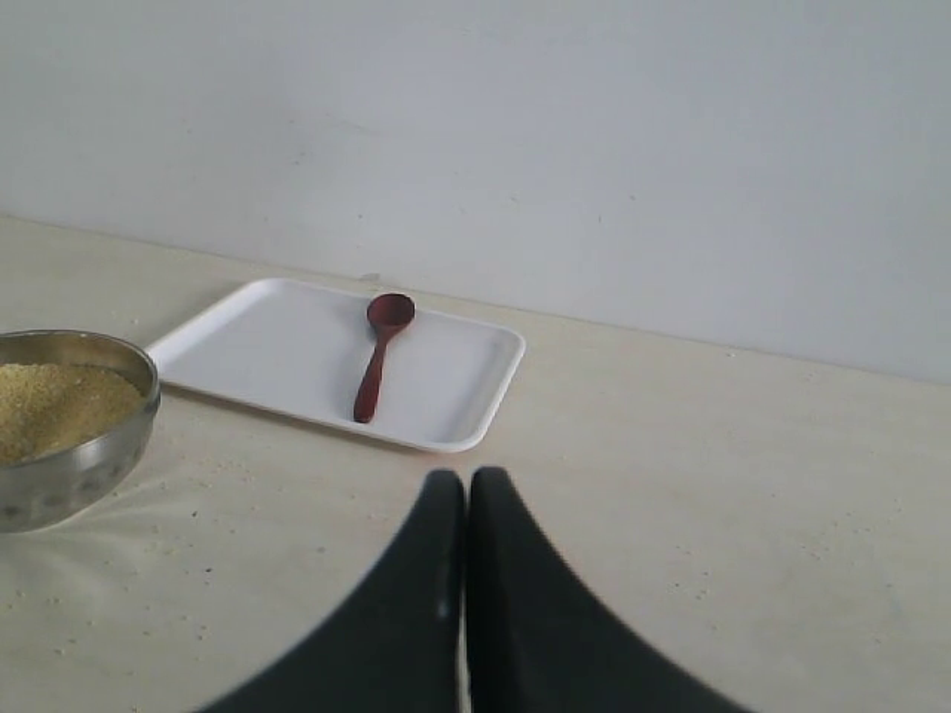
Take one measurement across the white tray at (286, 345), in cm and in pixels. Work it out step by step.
Physical span ≈ 26.4 cm
Edge pixels: (184, 323), (502, 397)
Span in pixels = √((502 - 184)² + (397 - 323)²) = 326 px
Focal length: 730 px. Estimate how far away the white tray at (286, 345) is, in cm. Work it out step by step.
Depth = focal length · physical span / span in pixels = 730 · 26.4 / 326 = 59.1 cm
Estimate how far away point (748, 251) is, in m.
0.64
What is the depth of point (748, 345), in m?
0.68
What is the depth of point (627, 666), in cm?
6.7
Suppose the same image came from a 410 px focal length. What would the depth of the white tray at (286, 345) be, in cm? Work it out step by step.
Depth = focal length · physical span / span in pixels = 410 · 26.4 / 326 = 33.2 cm
